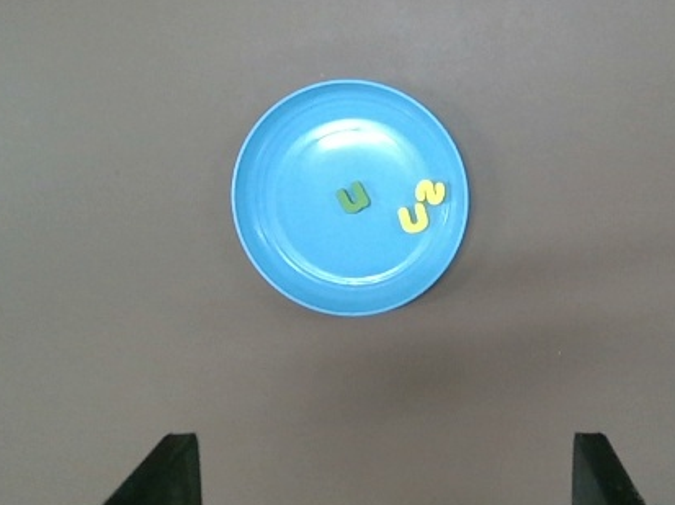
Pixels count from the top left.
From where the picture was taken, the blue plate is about 22 inches away.
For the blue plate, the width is 8 inches.
